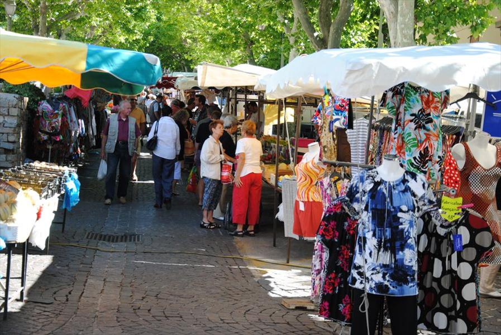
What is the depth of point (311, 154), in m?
8.602
